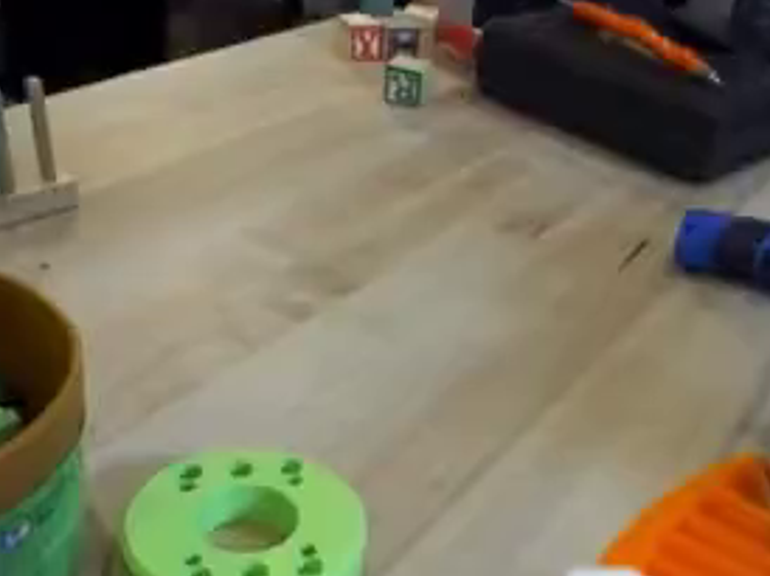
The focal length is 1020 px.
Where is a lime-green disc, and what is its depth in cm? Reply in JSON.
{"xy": [243, 526], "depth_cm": 40.1}
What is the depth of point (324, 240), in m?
0.611
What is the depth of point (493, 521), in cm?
43.1
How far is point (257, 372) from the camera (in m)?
0.492
